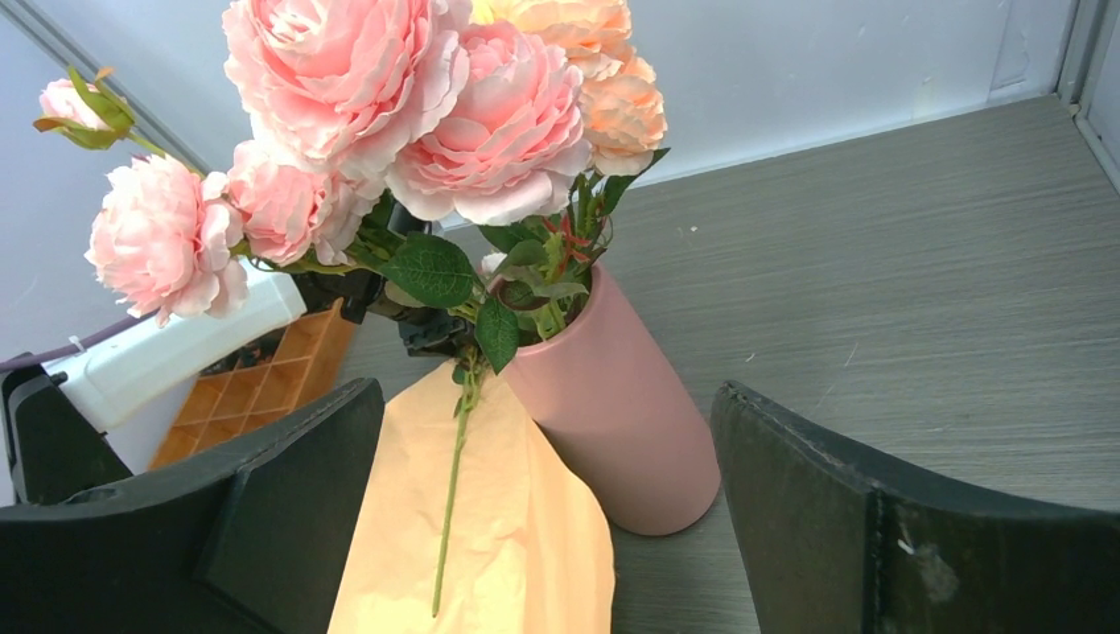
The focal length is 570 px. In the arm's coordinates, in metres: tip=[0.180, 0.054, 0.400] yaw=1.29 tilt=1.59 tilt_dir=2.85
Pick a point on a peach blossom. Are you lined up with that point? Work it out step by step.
Peach blossom: at (499, 159)
Going straight down, the gripper lands: below the picture
Offset right in the picture ≈ -0.003 m
Offset up in the picture ≈ 0.076 m
Picture right, in the arm's axes = (cos(yaw), sin(yaw)) = (cos(1.29), sin(1.29)) = (0.277, 0.961)
Picture up, in the arm's axes = (-sin(yaw), cos(yaw)) = (-0.961, 0.277)
Move = offset right * picture right + offset up * picture up = -0.003 * (0.277, 0.961) + 0.076 * (-0.961, 0.277) = (-0.074, 0.018) m
Goal = tip + move = (0.180, 0.054) + (-0.074, 0.018) = (0.106, 0.072) m
Distance to move = sqrt((-0.074)^2 + 0.018^2) = 0.076 m
Lined up (within 0.02 m)? 0.076 >= 0.02, so no
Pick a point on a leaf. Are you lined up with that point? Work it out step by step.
Leaf: at (429, 270)
Going straight down, the gripper lands: below the picture
Offset right in the picture ≈ -0.081 m
Offset up in the picture ≈ 0.122 m
Picture right, in the arm's axes = (cos(yaw), sin(yaw)) = (cos(1.29), sin(1.29)) = (0.277, 0.961)
Picture up, in the arm's axes = (-sin(yaw), cos(yaw)) = (-0.961, 0.277)
Move = offset right * picture right + offset up * picture up = -0.081 * (0.277, 0.961) + 0.122 * (-0.961, 0.277) = (-0.140, -0.044) m
Goal = tip + move = (0.180, 0.054) + (-0.140, -0.044) = (0.040, 0.010) m
Distance to move = sqrt((-0.140)^2 + (-0.044)^2) = 0.147 m
Lined up (within 0.02 m)? 0.147 >= 0.02, so no
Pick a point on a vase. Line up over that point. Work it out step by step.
Vase: at (593, 379)
Going straight down, the gripper lands: below the picture
Offset right in the picture ≈ -0.039 m
Offset up in the picture ≈ 0.118 m
Picture right, in the arm's axes = (cos(yaw), sin(yaw)) = (cos(1.29), sin(1.29)) = (0.277, 0.961)
Picture up, in the arm's axes = (-sin(yaw), cos(yaw)) = (-0.961, 0.277)
Move = offset right * picture right + offset up * picture up = -0.039 * (0.277, 0.961) + 0.118 * (-0.961, 0.277) = (-0.124, -0.005) m
Goal = tip + move = (0.180, 0.054) + (-0.124, -0.005) = (0.056, 0.049) m
Distance to move = sqrt((-0.124)^2 + (-0.005)^2) = 0.124 m
Lined up to begin with (within 0.02 m)? 0.124 >= 0.02, so no
